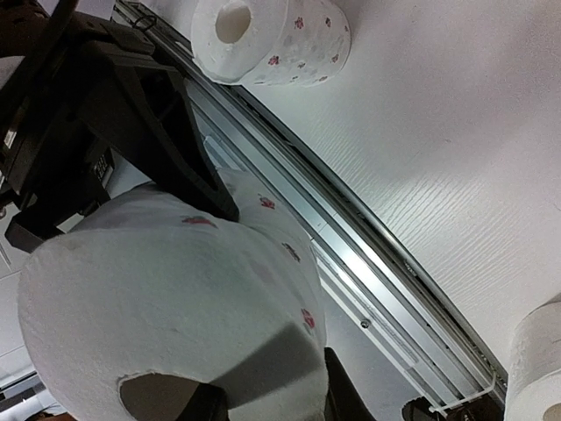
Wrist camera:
Give me the depth of the spot at column 241, row 338. I need it in cm. Leave out the unit.
=> 6.5
Give me the depth of the spot at column 496, row 72. I need it in cm. Leave out the unit.
=> 19.2
Give me the depth of the spot at column 345, row 160. I need it in cm. Leave out the unit.
=> 31.2
Give me the depth of the spot at column 392, row 220. I need it in cm. Leave out the unit.
=> 29.8
